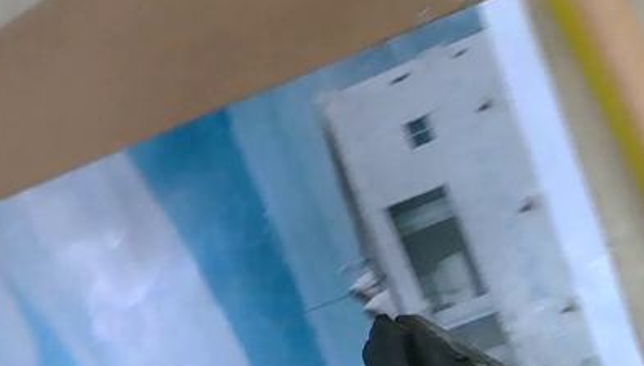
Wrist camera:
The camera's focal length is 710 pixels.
Question: In this picture, how far from the camera is the surface at (30,150)? I need it in inches. Number only.
Answer: 9.8

Question: How far is the surface at (99,324) located from the surface at (290,242)? I need it in inches. Number only.
Answer: 3.2

Question: How far does the camera sit from the surface at (462,173)? I need it in inches. Number only.
Answer: 10.3

Question: What's the range from the camera to the surface at (235,68)? I need it in inches. Number only.
Answer: 9.9

